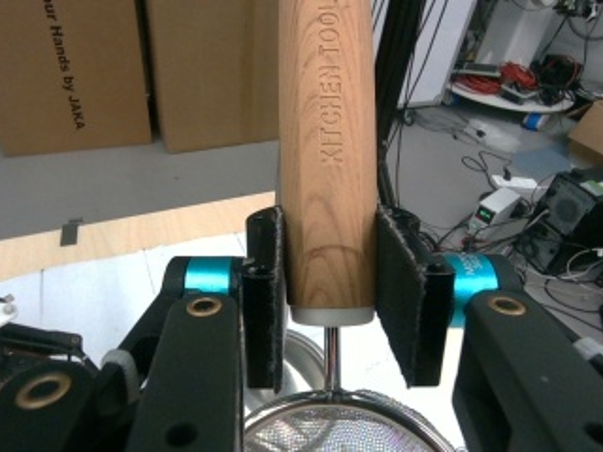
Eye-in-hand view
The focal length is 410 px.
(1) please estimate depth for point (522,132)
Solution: approx. 2567 millimetres
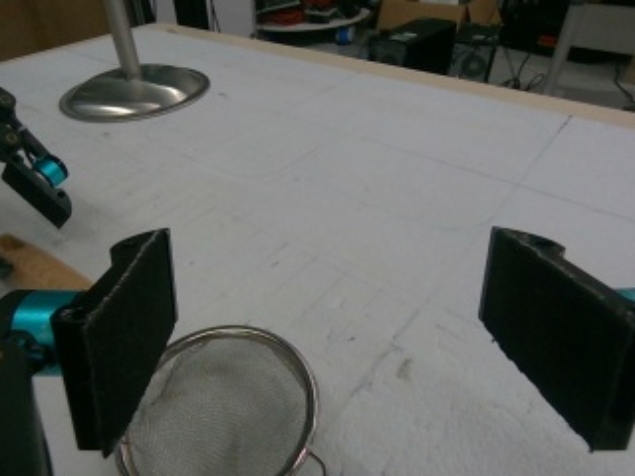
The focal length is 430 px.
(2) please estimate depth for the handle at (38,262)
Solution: approx. 197 millimetres
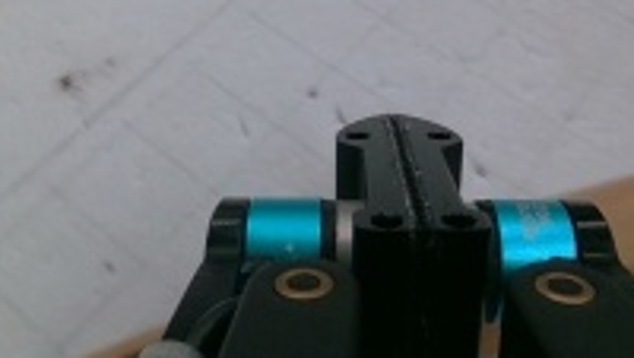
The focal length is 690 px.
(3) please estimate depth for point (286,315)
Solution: approx. 67 millimetres
